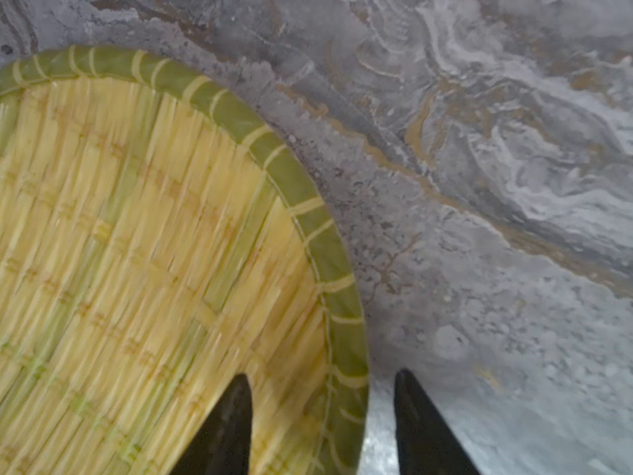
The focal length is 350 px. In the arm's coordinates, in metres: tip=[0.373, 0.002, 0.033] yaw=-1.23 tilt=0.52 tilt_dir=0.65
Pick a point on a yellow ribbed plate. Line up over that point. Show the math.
Yellow ribbed plate: at (105, 258)
Where the gripper would land: (321, 387)
Error right in the image ≈ -0.077 m
Error up in the image ≈ 0.032 m
Image right, in the arm's axes = (cos(yaw), sin(yaw)) = (cos(-1.23), sin(-1.23)) = (0.334, -0.942)
Image up, in the arm's axes = (-sin(yaw), cos(yaw)) = (0.942, 0.334)
Move = error right × image right + error up × image up = -0.077 × (0.334, -0.942) + 0.032 × (0.942, 0.334) = (0.004, 0.083) m
Goal = tip + move = (0.373, 0.002) + (0.004, 0.083) = (0.377, 0.085) m
Length of the move = √(0.004² + 0.083²) = 0.083 m
Lined up before moving (within 0.02 m)? 0.083 ≥ 0.02, so no
